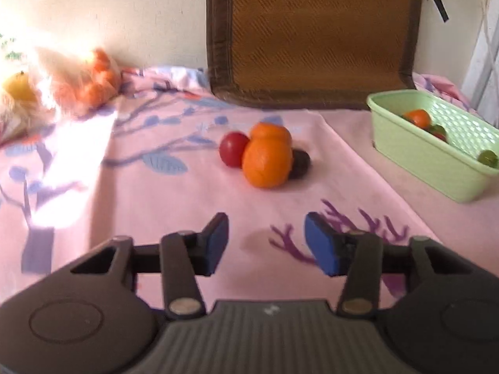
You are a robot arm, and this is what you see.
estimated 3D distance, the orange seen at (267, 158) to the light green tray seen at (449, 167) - 0.169 m
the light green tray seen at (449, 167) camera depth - 0.232 m
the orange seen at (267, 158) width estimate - 0.037 m
